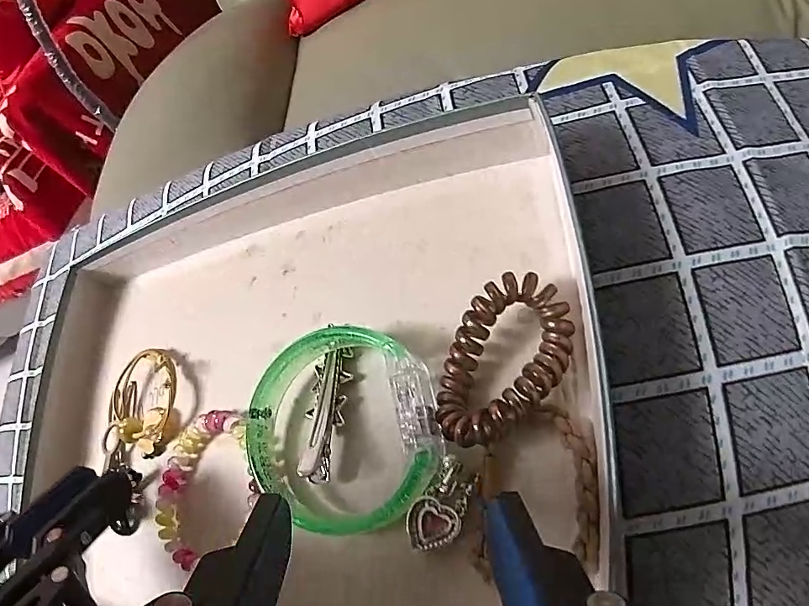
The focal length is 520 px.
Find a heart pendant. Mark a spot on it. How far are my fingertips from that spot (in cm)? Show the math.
Where the fingertips would meet: pixel (390, 520), depth ≈ 12.9 cm
Heart pendant: pixel (430, 522), depth ≈ 16.4 cm
Ahead = object depth - fingertip depth = 16.4 - 12.9 = 3.5 cm
Right of the fingertips ≈ 1.3 cm
Down from the fingertips ≈ 1.1 cm
Straight-line distance = sqrt(ahead^2 + right^2 + down^2) = sqrt(3.5^2 + 1.3^2 + 1.1^2) = 3.9 cm
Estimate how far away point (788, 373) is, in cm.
13.2
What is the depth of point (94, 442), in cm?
26.5
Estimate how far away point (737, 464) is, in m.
0.133
